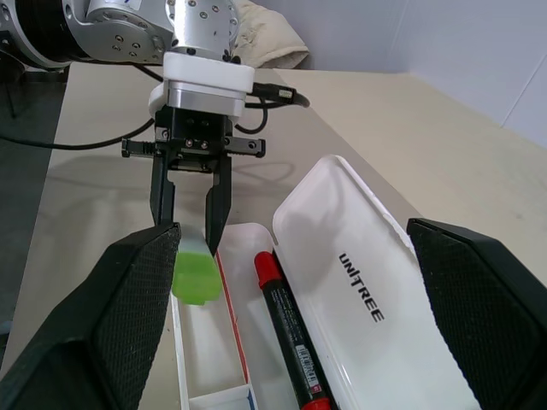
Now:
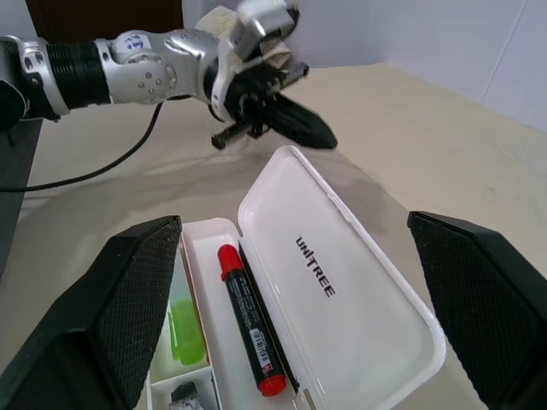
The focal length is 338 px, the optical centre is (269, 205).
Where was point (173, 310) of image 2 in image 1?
[214, 317]
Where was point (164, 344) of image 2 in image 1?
[198, 354]
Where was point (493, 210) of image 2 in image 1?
[522, 237]
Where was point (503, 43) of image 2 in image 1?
[536, 66]
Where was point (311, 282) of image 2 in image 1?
[356, 303]
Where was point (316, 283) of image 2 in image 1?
[362, 305]
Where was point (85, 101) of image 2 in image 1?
moved
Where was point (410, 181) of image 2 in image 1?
[439, 199]
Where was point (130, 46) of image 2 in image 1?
moved
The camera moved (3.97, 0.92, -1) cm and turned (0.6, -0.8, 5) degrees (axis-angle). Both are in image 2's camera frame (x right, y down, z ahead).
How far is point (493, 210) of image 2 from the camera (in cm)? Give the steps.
Match in image 1: (522, 237)
Lens distortion: small
Corrected for the turn = (522, 237) rotated by (-0.6, 0.8, -5) degrees = (532, 218)
Shift in x = 532 - 493 = 39 px
Pixels from centre = 532 - 269 = 263 px
Depth = (focal length * move right - pixels from centre * move ahead) / shift = (338 * 3.97 - 263 * (-1)) / 39 = (1341.86 - (-263)) / 39 = 1604.86 / 39 = 41.2 cm
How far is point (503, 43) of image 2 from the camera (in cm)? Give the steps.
Match in image 1: (536, 66)
Lens distortion: small
Corrected for the turn = (536, 66) rotated by (-0.6, 0.8, -5) degrees = (529, 46)
Shift in x = 529 - 503 = 26 px
Pixels from centre = 529 - 269 = 260 px
Depth = (focal length * move right - pixels from centre * move ahead) / shift = (338 * 3.97 - 260 * (-1)) / 26 = (1341.86 - (-260)) / 26 = 1601.86 / 26 = 61.6 cm
